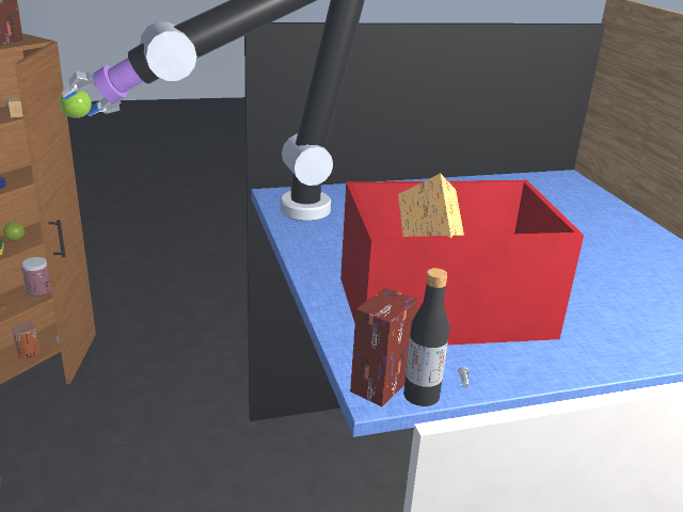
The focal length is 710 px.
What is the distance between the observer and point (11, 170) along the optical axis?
7.727ft

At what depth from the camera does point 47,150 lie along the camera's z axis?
6.976ft

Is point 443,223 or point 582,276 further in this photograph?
point 582,276

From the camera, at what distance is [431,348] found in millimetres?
1098

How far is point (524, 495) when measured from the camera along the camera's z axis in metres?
0.902

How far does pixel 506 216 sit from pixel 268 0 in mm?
668

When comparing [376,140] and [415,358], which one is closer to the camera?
[415,358]

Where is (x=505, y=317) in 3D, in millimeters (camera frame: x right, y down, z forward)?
(300, 112, 1300)

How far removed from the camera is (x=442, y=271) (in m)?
1.075

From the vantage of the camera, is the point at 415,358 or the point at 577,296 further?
the point at 577,296

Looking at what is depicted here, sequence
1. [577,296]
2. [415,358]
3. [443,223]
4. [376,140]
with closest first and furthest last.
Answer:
[415,358] < [443,223] < [577,296] < [376,140]

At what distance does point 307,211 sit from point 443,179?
52.4cm

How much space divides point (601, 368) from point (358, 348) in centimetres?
46.4

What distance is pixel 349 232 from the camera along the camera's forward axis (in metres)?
1.386

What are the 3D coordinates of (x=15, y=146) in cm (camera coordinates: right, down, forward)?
(-107.6, -36.1, 234.3)

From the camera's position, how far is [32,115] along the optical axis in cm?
200.6

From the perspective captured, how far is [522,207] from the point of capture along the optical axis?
146.8 cm

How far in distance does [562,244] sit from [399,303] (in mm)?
336

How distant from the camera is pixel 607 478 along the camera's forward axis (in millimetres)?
933

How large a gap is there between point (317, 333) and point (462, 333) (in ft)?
0.878

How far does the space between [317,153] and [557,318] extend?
0.690 metres

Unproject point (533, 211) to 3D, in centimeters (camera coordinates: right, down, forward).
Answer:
(38.2, -8.8, 141.8)

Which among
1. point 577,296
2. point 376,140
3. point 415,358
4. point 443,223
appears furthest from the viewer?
point 376,140
